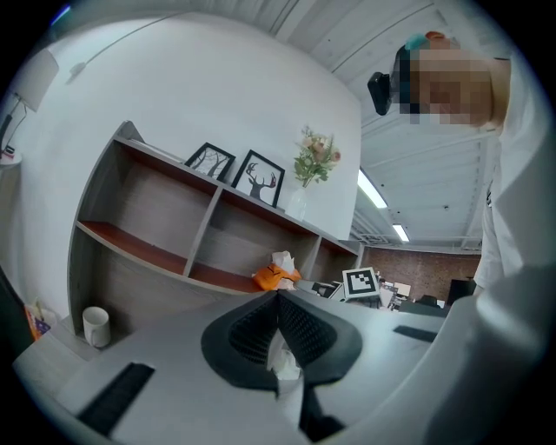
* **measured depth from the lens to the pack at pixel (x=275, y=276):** 33 cm
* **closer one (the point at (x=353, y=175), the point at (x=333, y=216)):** The point at (x=333, y=216)
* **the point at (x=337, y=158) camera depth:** 36 cm
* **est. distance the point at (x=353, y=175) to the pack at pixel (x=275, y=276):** 74 cm
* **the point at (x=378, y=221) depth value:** 316 cm
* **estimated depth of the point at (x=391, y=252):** 382 cm
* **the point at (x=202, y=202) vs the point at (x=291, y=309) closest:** The point at (x=291, y=309)
